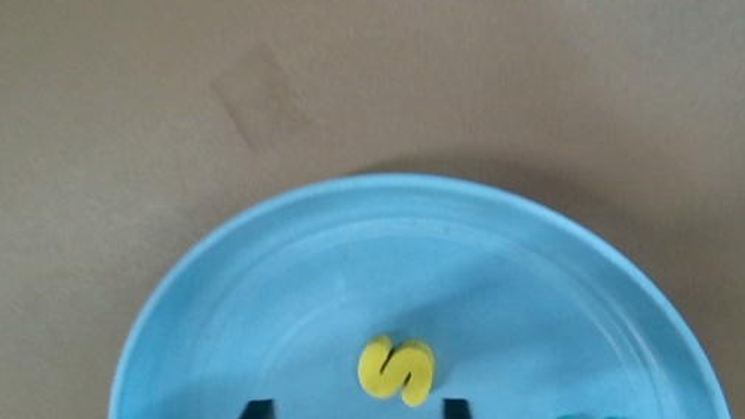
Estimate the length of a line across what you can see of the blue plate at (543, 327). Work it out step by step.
True size ≈ 17.9 cm
Edges: (119, 368), (710, 368)
Apparent size = 710 − 119 = 591 px
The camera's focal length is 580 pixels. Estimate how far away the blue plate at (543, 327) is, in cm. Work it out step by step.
Depth = focal length × true size ÷ apparent size = 580 × 17.9 ÷ 591 = 17.6 cm
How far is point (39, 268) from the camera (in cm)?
21.1
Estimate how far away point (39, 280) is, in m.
0.211
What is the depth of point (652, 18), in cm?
16.9
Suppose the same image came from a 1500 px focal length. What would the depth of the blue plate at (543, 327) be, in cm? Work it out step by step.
Depth = focal length × true size ÷ apparent size = 1500 × 17.9 ÷ 591 = 45.4 cm
